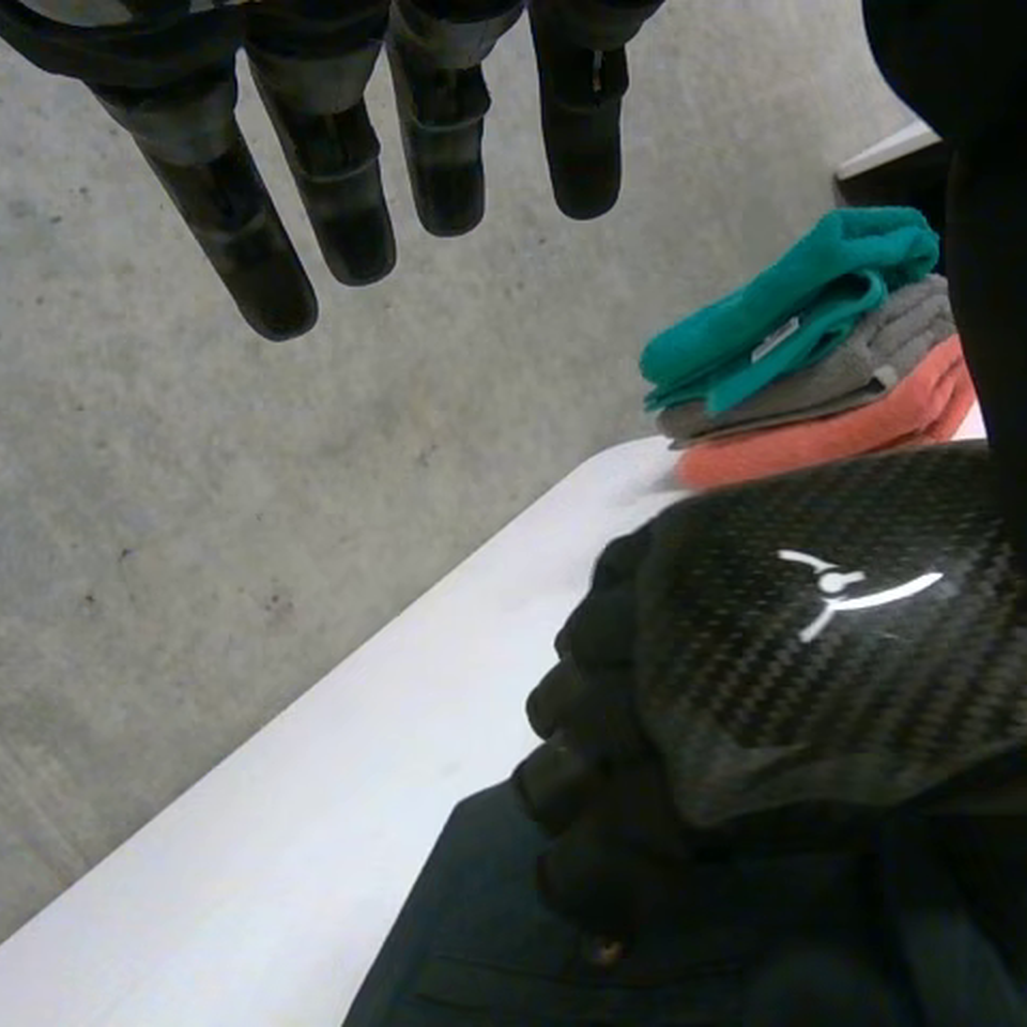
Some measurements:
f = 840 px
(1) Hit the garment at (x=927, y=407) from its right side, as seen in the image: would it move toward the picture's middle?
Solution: Yes.
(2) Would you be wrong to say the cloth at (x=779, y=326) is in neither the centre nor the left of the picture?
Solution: No.
